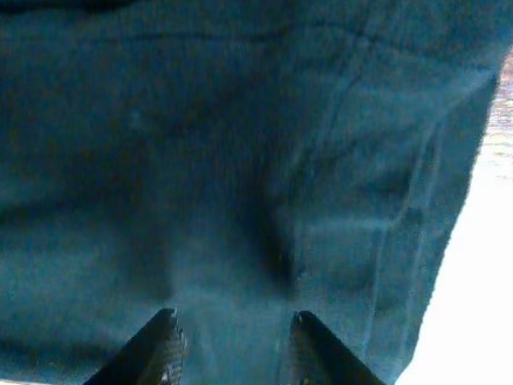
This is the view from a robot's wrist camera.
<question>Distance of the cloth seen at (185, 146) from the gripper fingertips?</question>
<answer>Around 0.048 m</answer>
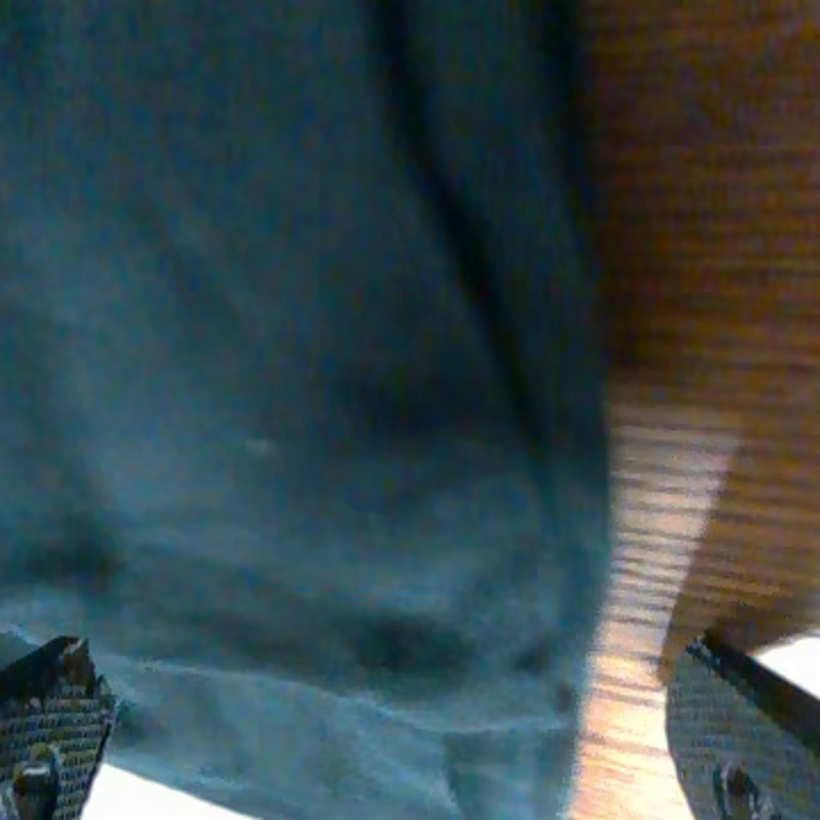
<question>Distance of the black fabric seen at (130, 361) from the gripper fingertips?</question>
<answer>Around 0.054 m</answer>
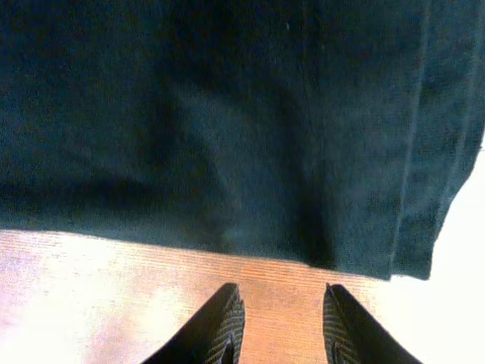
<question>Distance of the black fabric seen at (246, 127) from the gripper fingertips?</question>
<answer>Around 0.051 m</answer>
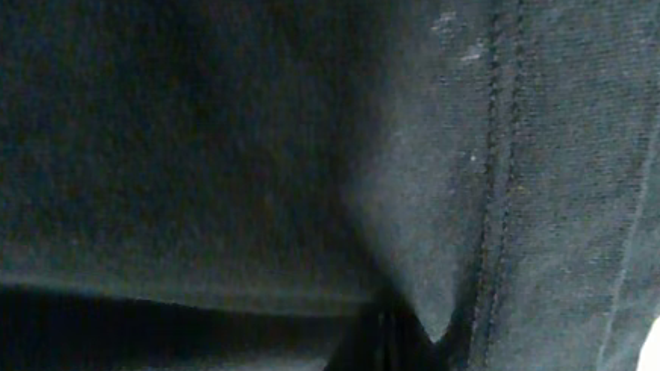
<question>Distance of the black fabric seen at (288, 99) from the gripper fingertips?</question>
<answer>Around 0.049 m</answer>
